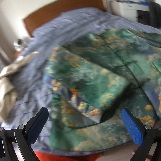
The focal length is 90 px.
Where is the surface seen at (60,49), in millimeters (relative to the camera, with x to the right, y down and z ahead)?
(-93, -145, 378)

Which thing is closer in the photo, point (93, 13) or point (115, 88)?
point (115, 88)

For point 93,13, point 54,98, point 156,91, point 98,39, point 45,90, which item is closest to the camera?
point 156,91

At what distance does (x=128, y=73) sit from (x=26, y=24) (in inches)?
83.01

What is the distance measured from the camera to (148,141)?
4.0cm

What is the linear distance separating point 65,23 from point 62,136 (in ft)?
4.957

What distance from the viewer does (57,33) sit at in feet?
2.964

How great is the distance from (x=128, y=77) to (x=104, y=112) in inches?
5.34

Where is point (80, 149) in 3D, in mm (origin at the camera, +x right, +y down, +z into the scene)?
(-3, 150, 146)

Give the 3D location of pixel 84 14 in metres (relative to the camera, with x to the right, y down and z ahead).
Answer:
(0.046, -1.125, 1.166)

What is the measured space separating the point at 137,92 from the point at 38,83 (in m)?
0.384

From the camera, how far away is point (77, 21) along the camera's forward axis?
1.128 metres

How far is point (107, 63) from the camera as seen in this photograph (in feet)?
0.966

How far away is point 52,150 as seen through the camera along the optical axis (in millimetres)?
177

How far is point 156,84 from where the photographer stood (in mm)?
181

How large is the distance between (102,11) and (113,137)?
183.0 cm

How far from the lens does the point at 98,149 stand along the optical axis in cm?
13.9

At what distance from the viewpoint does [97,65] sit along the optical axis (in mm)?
279

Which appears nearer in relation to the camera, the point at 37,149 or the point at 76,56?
the point at 37,149

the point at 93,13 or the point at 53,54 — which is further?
the point at 93,13

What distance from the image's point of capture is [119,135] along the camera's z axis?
149 mm

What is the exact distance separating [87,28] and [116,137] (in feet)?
2.856

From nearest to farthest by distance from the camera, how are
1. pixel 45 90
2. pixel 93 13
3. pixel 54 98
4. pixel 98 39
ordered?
pixel 54 98 → pixel 45 90 → pixel 98 39 → pixel 93 13
